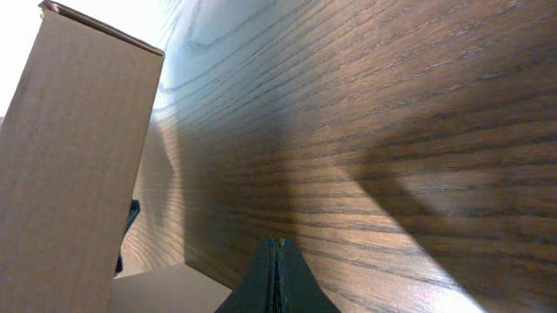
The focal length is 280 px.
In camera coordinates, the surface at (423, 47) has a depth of 92 millimetres.
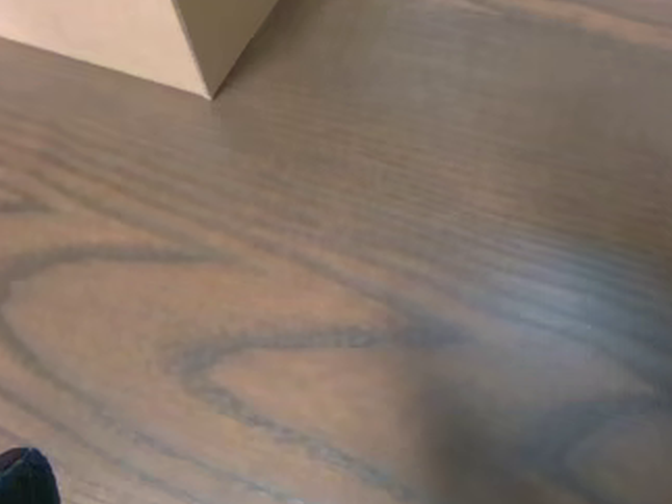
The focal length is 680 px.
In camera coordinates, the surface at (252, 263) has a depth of 290 millimetres.
